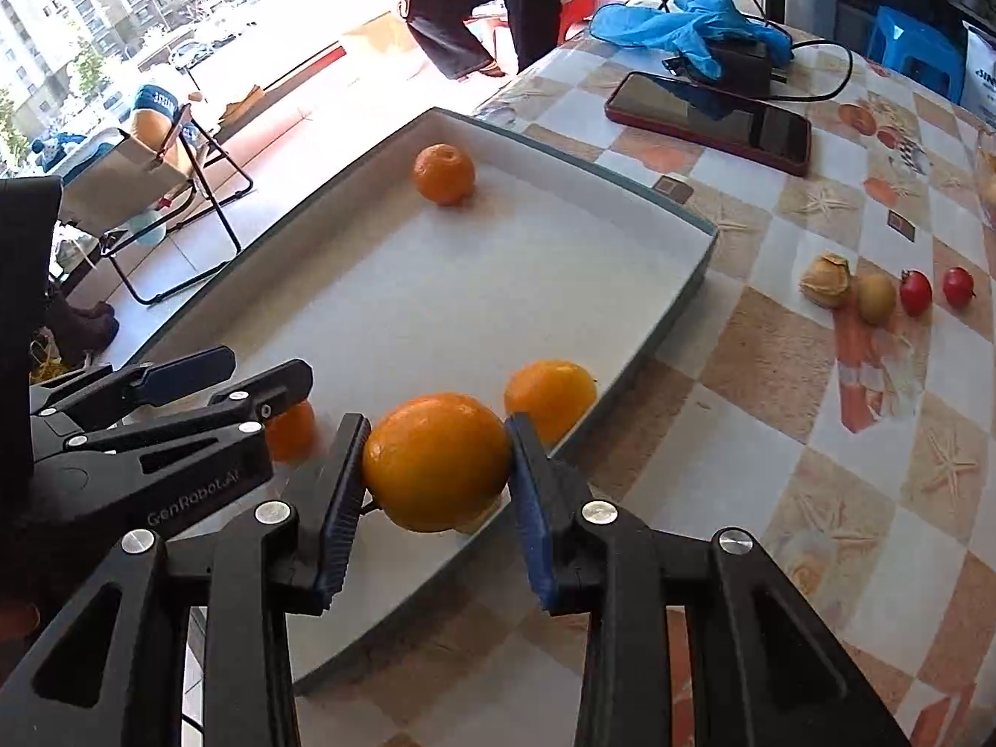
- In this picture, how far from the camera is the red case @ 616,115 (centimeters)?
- Around 30.1 cm.
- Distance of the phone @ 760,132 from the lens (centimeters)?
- Around 24.9 cm.
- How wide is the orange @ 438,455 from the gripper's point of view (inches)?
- Around 1.4 in.
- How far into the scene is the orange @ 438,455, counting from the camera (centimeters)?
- Around 9.6 cm.
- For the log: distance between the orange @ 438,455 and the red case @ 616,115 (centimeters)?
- Around 29.9 cm.
